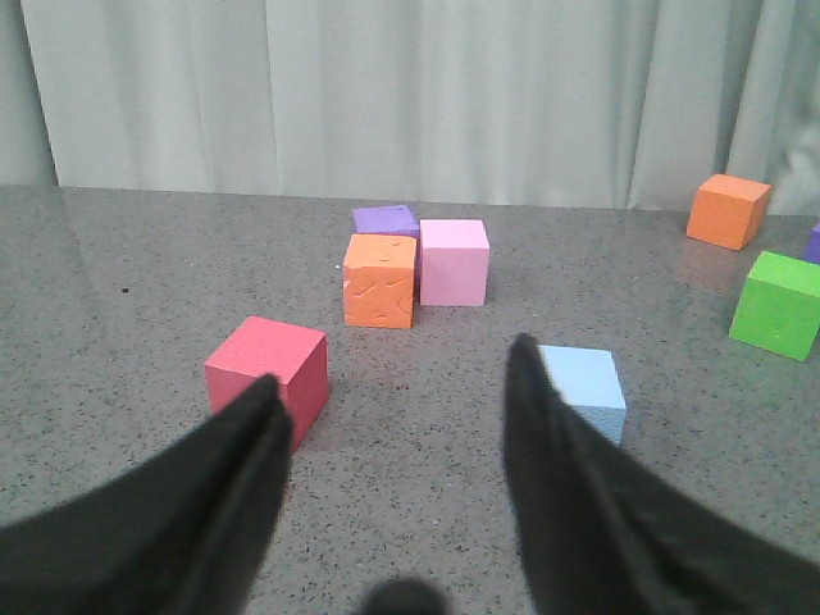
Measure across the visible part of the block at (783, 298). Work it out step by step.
True span ≈ 8.0 cm
Endpoints: (767, 348), (797, 259)
Span in pixels = √((797 − 767)² + (348 − 259)²) = 94 px
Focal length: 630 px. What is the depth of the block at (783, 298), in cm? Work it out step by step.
Depth = focal length × true span / span in pixels = 630 × 8.0 / 94 = 53.6 cm
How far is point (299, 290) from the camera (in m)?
0.610
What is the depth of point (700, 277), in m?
0.644
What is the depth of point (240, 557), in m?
0.090
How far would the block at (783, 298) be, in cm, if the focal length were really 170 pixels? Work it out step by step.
Depth = focal length × true span / span in pixels = 170 × 8.0 / 94 = 14.5 cm
